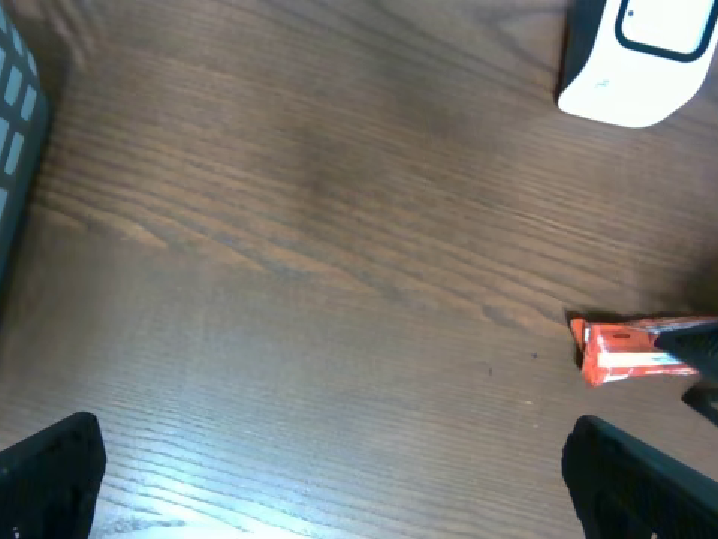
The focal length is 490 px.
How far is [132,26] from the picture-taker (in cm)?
36.3

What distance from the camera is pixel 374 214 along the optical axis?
0.376 metres

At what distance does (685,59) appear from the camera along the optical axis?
0.360 metres

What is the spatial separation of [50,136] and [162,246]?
0.382 feet

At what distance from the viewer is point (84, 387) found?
1.074 feet

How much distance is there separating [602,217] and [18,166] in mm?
432

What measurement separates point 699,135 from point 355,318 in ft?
1.115

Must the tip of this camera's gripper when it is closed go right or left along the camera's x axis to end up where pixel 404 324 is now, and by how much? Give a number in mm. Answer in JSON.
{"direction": "right", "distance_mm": 40}

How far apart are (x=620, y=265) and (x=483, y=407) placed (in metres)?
0.163

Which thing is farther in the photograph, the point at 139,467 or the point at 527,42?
the point at 527,42

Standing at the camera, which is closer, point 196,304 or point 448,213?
point 196,304

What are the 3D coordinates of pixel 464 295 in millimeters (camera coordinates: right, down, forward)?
(81, 20, 380)

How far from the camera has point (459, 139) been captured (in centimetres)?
39.5

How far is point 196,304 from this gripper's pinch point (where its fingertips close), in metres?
0.275

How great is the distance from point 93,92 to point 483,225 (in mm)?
315

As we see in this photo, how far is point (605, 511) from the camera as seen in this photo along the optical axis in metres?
0.086

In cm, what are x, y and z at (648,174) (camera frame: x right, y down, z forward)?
(24.3, -8.0, 41.9)

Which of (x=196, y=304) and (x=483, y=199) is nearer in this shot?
(x=196, y=304)

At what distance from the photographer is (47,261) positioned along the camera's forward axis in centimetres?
33.3

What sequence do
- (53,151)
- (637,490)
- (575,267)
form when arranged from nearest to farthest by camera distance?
(637,490) < (53,151) < (575,267)

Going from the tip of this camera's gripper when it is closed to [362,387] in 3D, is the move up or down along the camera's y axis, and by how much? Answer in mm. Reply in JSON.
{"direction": "down", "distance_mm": 53}

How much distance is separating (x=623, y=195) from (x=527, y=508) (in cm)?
26.1

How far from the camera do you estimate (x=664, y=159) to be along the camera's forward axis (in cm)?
42.4

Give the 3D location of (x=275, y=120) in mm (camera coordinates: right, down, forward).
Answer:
(-64, -115, 372)

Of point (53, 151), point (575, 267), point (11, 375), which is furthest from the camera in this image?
point (575, 267)

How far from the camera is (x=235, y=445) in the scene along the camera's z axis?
0.340 m

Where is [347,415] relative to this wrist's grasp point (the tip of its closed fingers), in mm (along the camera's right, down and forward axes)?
(-2, 73, 260)
